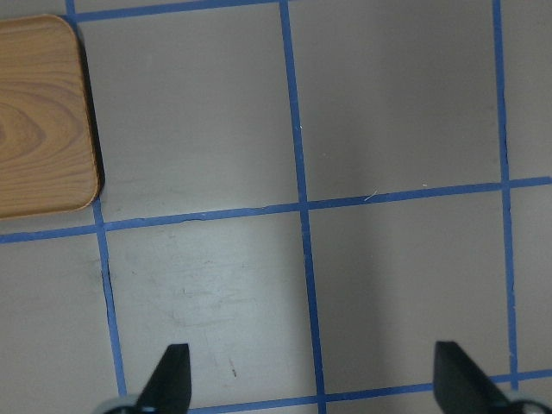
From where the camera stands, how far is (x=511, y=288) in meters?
0.48

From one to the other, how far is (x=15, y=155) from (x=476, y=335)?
23.24 inches

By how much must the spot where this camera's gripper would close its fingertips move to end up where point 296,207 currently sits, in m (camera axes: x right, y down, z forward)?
(0.008, -0.057, 0.312)

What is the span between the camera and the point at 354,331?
1.593 feet

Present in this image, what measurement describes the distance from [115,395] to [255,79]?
1.369 feet

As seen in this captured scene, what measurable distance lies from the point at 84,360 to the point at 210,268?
191 mm

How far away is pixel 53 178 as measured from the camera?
46.4cm

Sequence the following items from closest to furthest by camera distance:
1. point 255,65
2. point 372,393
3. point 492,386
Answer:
point 492,386
point 255,65
point 372,393

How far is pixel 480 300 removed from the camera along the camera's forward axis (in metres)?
0.48

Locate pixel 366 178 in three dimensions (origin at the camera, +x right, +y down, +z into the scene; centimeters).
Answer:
(10.3, -3.3, 47.1)

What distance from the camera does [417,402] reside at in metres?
0.49

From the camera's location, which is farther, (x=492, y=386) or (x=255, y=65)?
(x=255, y=65)

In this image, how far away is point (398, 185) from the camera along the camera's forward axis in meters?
0.47

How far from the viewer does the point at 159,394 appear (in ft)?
0.37

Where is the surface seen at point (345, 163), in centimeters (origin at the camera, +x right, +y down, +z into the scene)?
(7.7, -5.0, 47.0)

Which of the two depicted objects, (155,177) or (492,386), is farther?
(155,177)

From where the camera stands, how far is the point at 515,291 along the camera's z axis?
48.3 cm

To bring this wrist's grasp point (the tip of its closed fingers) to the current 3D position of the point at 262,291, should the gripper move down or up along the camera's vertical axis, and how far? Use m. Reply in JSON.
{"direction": "down", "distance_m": 0.045}

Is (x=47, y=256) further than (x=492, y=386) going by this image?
Yes

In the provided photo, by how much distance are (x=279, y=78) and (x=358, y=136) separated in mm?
114

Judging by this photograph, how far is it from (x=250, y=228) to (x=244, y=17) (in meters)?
0.24

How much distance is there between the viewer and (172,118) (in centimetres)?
46.3

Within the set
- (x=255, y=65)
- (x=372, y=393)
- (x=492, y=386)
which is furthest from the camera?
(x=372, y=393)

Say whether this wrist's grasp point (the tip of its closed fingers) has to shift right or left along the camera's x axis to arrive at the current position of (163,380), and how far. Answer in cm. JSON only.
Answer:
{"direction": "left", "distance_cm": 4.7}

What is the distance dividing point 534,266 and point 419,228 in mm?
149

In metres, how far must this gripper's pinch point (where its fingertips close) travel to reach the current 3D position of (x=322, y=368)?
0.36

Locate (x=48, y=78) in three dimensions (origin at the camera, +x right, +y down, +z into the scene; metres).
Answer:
(-0.265, -0.146, 0.455)
